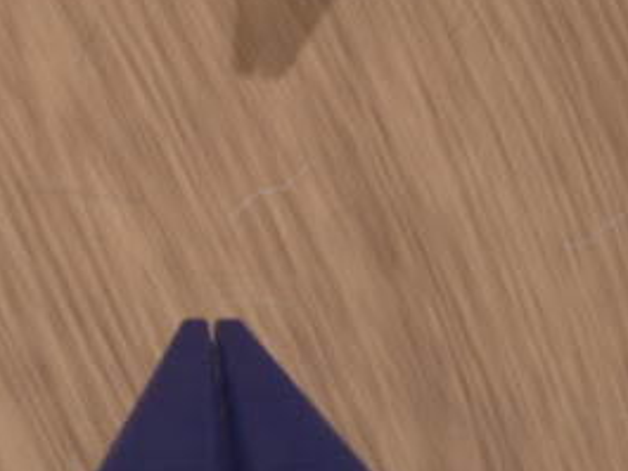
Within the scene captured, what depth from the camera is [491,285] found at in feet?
0.486

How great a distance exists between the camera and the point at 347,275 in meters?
0.145

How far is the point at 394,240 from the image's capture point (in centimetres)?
14.5

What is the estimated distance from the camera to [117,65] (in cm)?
13.6

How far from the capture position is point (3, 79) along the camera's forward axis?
0.133 metres

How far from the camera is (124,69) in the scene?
0.136 m
